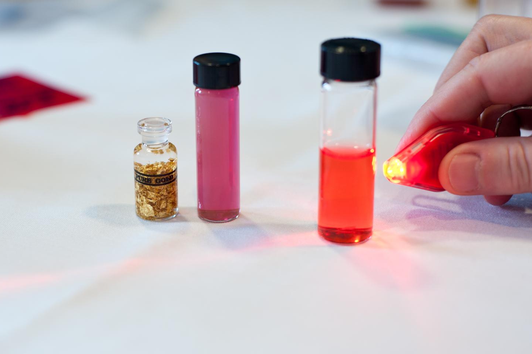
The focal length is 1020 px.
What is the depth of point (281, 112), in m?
0.493
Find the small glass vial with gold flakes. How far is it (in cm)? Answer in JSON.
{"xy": [156, 171], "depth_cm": 36.3}
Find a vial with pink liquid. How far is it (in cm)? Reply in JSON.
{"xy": [217, 135], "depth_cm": 35.8}
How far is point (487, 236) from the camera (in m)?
0.359
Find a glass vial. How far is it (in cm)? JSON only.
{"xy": [347, 139], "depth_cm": 34.7}
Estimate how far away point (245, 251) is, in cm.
35.3
